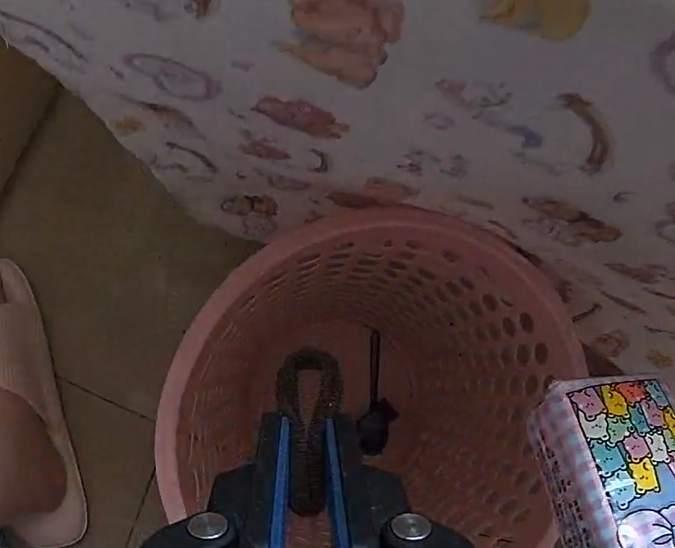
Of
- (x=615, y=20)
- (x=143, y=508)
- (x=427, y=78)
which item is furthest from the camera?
(x=143, y=508)

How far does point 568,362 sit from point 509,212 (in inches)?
5.04

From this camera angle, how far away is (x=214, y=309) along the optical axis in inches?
9.13

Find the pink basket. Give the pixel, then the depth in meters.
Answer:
(467, 342), 0.356 meters

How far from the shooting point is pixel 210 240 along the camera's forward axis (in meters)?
0.45

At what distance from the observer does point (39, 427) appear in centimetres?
34.6

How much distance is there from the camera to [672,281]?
166mm

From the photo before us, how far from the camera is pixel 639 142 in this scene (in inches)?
3.63

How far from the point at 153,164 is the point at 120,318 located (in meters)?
0.21

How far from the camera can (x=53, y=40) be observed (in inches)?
5.36

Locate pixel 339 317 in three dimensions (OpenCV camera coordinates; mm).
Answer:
(2, 39, 447)

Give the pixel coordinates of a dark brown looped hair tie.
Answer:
(307, 407)

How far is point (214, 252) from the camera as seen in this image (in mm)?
444

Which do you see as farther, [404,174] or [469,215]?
[469,215]

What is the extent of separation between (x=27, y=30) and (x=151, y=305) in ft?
1.07

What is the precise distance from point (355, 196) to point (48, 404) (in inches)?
12.56

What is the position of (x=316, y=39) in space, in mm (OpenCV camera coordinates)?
(-4, -52, 103)

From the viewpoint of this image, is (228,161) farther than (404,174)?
Yes

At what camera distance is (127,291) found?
0.43 meters
